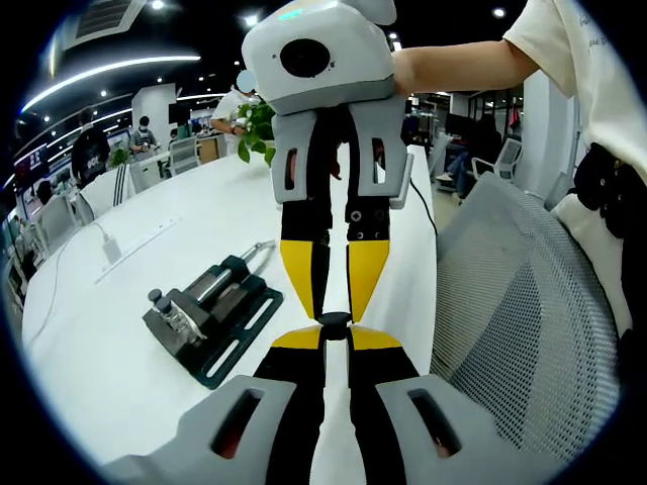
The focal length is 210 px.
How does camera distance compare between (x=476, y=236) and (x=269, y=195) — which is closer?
(x=476, y=236)

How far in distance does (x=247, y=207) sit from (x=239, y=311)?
33.5 cm

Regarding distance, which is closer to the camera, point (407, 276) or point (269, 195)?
point (407, 276)

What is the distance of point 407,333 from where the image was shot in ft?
0.673

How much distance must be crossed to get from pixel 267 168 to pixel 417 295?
0.794m

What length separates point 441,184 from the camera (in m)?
2.566

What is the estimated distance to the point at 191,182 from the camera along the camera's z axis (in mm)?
752

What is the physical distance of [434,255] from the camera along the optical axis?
12.81 inches

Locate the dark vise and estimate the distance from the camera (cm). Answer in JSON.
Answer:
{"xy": [213, 308], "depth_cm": 20.0}

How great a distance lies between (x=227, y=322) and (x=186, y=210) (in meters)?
0.448

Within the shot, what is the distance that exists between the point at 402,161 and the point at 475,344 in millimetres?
207

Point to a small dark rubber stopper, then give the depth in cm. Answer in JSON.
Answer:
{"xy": [333, 319], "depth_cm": 11.2}

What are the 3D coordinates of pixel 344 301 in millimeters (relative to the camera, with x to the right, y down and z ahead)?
(16, 80, 250)

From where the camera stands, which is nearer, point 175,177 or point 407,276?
point 407,276

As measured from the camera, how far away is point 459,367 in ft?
0.543

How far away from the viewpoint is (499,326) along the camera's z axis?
0.501ft

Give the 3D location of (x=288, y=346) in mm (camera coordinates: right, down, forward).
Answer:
(-18, 48, 83)

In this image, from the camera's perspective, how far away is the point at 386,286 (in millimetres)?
270

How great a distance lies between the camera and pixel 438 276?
300 mm

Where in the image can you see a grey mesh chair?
[516,293]
